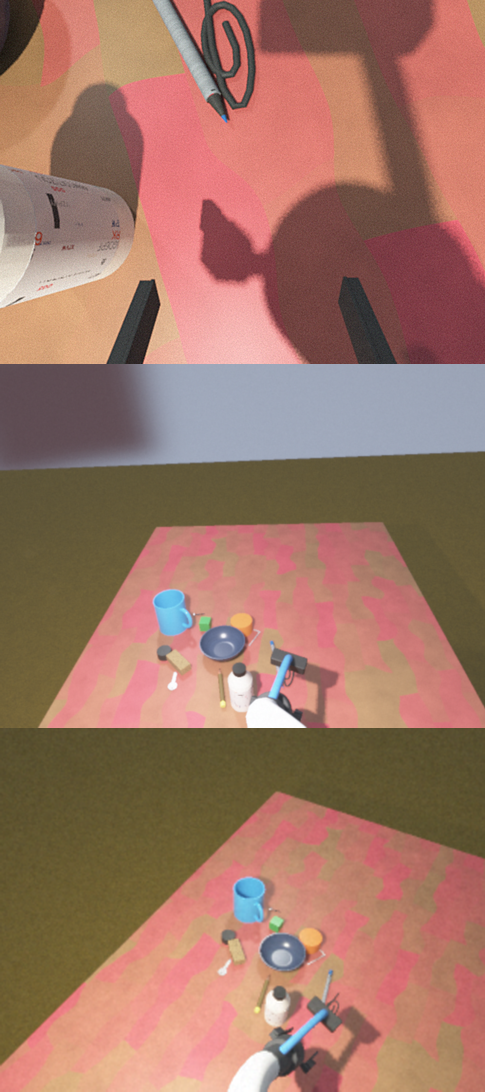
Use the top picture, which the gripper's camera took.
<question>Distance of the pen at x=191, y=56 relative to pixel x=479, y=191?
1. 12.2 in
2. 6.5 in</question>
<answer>2.</answer>
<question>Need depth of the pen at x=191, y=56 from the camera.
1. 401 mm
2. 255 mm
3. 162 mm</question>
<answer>3.</answer>
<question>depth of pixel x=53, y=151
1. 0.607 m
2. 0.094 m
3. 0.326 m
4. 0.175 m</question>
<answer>4.</answer>
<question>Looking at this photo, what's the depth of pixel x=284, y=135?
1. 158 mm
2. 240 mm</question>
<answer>1.</answer>
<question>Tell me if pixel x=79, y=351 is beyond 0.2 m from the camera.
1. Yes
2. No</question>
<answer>2.</answer>
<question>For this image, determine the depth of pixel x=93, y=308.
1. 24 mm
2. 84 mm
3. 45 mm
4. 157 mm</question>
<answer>4.</answer>
